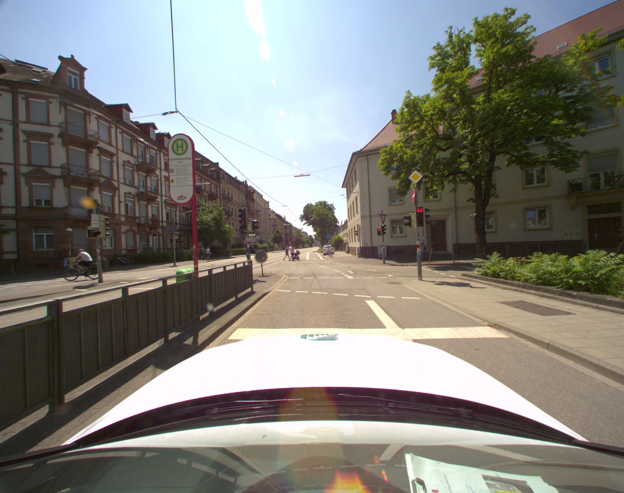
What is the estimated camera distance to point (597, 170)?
1501 centimetres

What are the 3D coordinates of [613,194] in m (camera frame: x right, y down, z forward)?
(18.38, -3.07, 14.47)

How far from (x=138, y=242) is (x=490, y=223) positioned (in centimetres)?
3681

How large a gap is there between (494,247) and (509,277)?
520 inches

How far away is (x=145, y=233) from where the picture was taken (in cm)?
2965

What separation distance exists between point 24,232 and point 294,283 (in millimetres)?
26095

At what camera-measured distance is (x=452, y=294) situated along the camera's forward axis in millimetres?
6848

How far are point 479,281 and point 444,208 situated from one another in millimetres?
13672

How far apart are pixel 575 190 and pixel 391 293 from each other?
671 inches

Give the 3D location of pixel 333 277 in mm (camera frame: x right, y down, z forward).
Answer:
(820, 1528, 11300)

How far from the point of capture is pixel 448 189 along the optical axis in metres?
20.0

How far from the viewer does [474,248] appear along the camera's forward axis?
19070 mm

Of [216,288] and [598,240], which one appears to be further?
[598,240]

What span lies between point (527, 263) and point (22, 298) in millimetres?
16141

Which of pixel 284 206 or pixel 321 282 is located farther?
pixel 284 206

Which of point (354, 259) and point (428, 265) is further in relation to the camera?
point (354, 259)

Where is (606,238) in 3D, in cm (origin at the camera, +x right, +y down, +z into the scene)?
(1846, -40, 1487)

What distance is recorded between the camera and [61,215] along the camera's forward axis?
20.8 metres

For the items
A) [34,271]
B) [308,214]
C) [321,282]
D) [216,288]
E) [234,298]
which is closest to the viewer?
[216,288]

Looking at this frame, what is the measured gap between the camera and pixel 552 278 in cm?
609

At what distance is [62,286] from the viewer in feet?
35.8

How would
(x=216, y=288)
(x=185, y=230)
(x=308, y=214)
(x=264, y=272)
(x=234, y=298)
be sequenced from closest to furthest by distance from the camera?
(x=216, y=288) < (x=234, y=298) < (x=264, y=272) < (x=185, y=230) < (x=308, y=214)

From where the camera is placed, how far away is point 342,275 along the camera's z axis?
1222 cm
